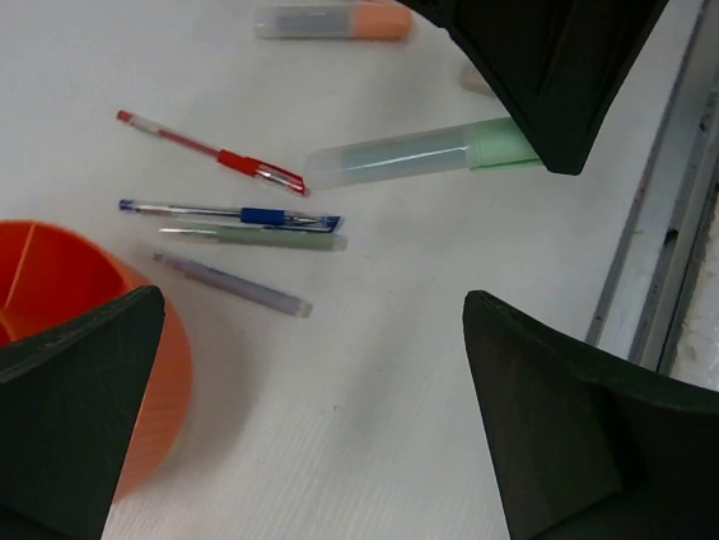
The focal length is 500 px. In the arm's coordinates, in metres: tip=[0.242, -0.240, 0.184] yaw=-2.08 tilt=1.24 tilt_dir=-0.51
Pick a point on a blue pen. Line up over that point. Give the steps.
Blue pen: pixel (272, 218)
Spot straight below the gripper: (324, 363)
Gap right in the picture ≈ -0.033 m
Gap up in the picture ≈ 0.092 m
Picture right, in the arm's axes = (cos(yaw), sin(yaw)) = (cos(-2.08), sin(-2.08)) = (-0.487, -0.873)
Picture up, in the arm's axes = (-sin(yaw), cos(yaw)) = (0.873, -0.487)
Move = gap right × picture right + gap up × picture up = -0.033 × (-0.487, -0.873) + 0.092 × (0.873, -0.487) = (0.096, -0.016) m
Target = tip + move = (0.242, -0.240) + (0.096, -0.016) = (0.338, -0.256) m
Length of the move = √(0.096² + (-0.016)²) = 0.097 m
Lined up before the move (within 0.02 m)? 0.097 ≥ 0.02, so no
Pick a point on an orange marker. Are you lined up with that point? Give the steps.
Orange marker: pixel (379, 23)
Spot straight below the gripper: (324, 363)
Gap right in the picture ≈ 0.041 m
Gap up in the picture ≈ 0.239 m
Picture right, in the arm's axes = (cos(yaw), sin(yaw)) = (cos(-2.08), sin(-2.08)) = (-0.487, -0.873)
Picture up, in the arm's axes = (-sin(yaw), cos(yaw)) = (0.873, -0.487)
Move = gap right × picture right + gap up × picture up = 0.041 × (-0.487, -0.873) + 0.239 × (0.873, -0.487) = (0.189, -0.152) m
Target = tip + move = (0.242, -0.240) + (0.189, -0.152) = (0.431, -0.392) m
Length of the move = √(0.189² + (-0.152)²) = 0.243 m
Lined up (within 0.02 m)? 0.243 ≥ 0.02, so no
